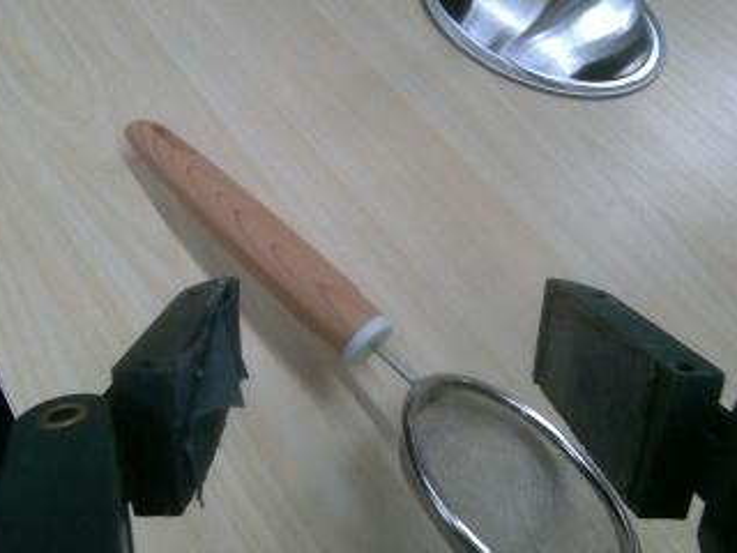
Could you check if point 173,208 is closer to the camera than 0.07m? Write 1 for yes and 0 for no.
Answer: 0
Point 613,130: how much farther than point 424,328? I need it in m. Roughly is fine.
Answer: 0.07
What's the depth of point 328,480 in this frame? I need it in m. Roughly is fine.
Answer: 0.15
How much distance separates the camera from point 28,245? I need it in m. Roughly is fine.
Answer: 0.17
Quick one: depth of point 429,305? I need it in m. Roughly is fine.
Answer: 0.19
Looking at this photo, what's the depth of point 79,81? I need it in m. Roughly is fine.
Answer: 0.20
